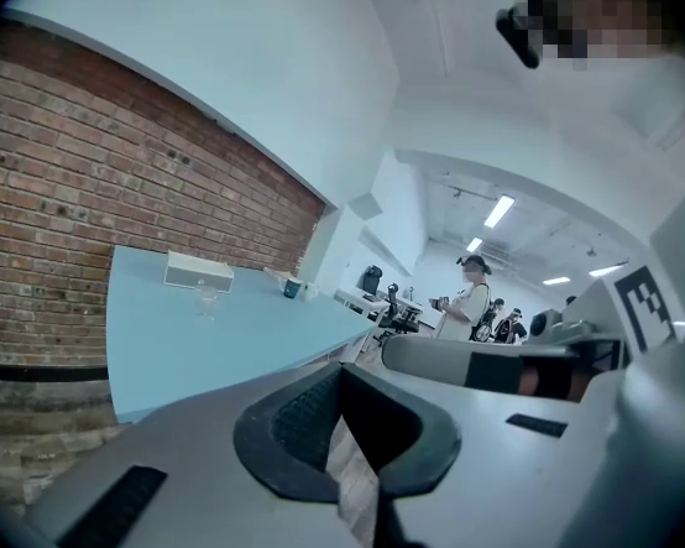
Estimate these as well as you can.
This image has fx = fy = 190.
Which sits closer to the camera, pixel (451,154) or pixel (461,246), in this frame? pixel (451,154)
I wonder if pixel (230,342) is further away from the camera than pixel (365,176). no
Measure the straight-line distance from pixel (230,342) to pixel (461,246). A rough figure will do. about 538 cm
